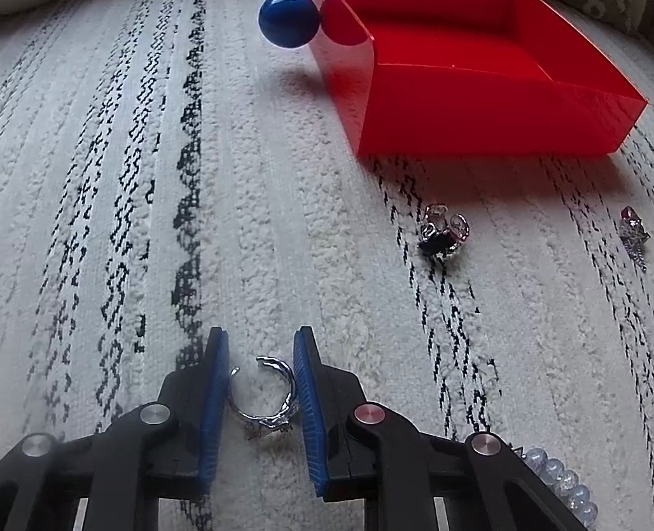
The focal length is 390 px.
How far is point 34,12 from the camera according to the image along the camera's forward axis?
270mm

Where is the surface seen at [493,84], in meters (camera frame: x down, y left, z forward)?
(-0.076, -0.076, 0.148)

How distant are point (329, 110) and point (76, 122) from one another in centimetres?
14.6

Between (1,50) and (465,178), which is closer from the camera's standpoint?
(465,178)

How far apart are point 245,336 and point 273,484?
5.2 cm

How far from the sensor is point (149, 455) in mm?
62

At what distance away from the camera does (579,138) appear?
0.631 feet

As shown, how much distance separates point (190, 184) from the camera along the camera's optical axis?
0.536 ft

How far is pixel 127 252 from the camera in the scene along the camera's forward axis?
143 mm

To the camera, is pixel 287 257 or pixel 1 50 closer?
pixel 287 257

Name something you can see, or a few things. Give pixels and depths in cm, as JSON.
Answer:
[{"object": "woolly striped cover", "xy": [63, 201], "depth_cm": 15.2}]

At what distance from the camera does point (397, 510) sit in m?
0.057

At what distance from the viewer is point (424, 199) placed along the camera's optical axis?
0.174 metres

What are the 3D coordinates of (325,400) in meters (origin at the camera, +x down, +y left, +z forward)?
(0.032, 0.000, 0.089)

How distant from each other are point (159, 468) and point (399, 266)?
4.61 inches

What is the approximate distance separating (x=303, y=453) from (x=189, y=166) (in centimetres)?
13.1

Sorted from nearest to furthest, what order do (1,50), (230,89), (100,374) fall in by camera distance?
1. (100,374)
2. (230,89)
3. (1,50)

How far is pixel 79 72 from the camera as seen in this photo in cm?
20.6
